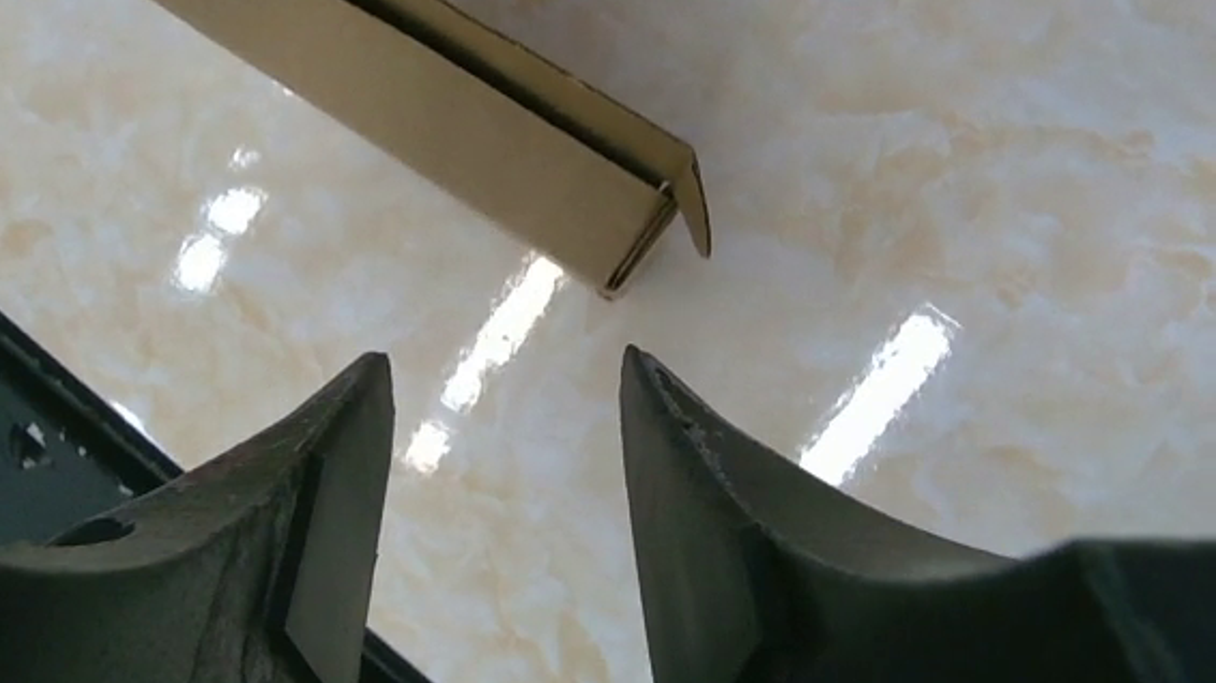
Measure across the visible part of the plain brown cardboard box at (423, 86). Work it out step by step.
Physical span ≈ 3.4 cm
Edge pixels: (385, 149), (468, 15)
Span in pixels = √((468 - 385)² + (149 - 15)²) = 158 px
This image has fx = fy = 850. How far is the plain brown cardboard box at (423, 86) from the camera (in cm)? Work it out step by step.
Depth = focal length · physical span / span in pixels = 850 · 3.4 / 158 = 18.3 cm
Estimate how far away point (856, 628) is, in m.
0.047
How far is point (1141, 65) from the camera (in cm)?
22.6
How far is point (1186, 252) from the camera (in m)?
0.227
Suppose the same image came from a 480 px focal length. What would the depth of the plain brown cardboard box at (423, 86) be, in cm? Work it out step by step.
Depth = focal length · physical span / span in pixels = 480 · 3.4 / 158 = 10.3 cm
